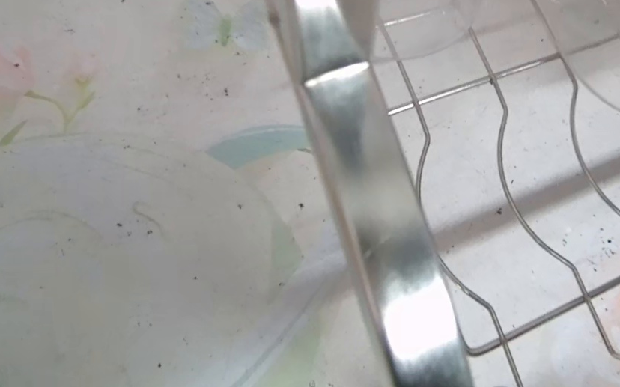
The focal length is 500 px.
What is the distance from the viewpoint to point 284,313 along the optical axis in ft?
0.715

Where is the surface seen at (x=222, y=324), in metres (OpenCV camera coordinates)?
(-0.031, 0.046, 0.219)

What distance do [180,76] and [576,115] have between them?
19.2 cm

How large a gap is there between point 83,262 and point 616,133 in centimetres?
24.3

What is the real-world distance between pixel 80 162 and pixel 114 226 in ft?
0.101

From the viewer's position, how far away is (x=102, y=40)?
26.0cm

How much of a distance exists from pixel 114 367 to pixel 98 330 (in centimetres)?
1.4

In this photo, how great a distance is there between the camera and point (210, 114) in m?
0.245

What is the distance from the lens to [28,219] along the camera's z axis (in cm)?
23.6

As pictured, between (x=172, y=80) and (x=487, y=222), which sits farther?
(x=172, y=80)

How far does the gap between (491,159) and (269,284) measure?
0.363 feet

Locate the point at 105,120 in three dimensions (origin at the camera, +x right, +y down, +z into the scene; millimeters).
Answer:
(-84, -31, 248)

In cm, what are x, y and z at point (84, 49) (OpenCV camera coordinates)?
(-9.7, -6.3, 25.8)

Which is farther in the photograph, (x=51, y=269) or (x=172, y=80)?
(x=172, y=80)

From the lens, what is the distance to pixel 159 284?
0.738ft

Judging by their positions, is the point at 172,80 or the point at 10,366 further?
the point at 172,80

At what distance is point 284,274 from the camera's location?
0.730 feet

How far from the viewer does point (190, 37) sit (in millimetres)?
258

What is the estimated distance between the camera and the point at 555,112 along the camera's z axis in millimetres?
232

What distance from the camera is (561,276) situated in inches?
8.31

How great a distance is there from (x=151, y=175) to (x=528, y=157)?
0.167m
